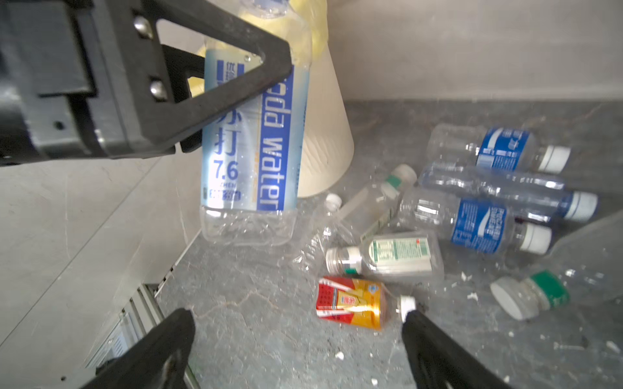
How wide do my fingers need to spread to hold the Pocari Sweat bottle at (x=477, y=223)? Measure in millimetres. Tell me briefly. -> About 61 millimetres, judging by the image.
